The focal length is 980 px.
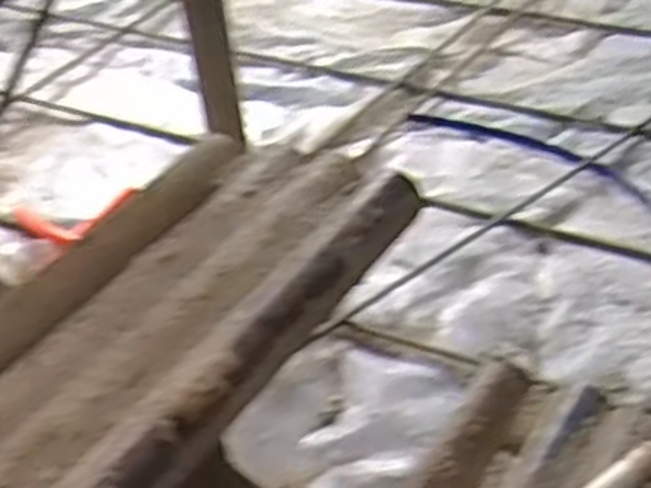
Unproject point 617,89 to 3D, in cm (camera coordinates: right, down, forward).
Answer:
(46.0, -24.3, 155.2)

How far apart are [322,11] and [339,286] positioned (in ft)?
4.576

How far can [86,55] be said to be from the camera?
74.96 inches

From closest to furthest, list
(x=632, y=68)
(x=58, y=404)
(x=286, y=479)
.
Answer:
1. (x=58, y=404)
2. (x=286, y=479)
3. (x=632, y=68)

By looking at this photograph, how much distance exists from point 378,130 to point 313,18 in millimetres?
467

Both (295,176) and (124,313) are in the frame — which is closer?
(124,313)

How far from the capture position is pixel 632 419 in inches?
29.07

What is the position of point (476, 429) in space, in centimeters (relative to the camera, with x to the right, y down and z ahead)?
(11.5, 14.1, 74.0)

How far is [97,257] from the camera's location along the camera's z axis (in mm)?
702

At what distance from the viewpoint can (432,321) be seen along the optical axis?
119.9 cm

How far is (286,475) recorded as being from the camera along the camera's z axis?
104.8cm

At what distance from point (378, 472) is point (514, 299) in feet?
1.010

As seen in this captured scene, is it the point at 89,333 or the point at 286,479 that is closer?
the point at 89,333

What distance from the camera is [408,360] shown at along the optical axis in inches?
45.40

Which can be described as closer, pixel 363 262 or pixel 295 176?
pixel 363 262

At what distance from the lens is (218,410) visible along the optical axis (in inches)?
22.35

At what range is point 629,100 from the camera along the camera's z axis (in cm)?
155.7

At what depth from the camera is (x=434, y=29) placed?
183.5cm

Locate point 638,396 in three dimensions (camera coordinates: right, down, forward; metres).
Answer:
(0.340, 0.165, 1.052)

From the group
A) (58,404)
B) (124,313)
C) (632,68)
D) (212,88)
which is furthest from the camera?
(632,68)

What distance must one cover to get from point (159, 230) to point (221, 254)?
6.2 centimetres

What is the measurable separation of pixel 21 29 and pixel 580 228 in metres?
1.225

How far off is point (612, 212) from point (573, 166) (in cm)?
11.5
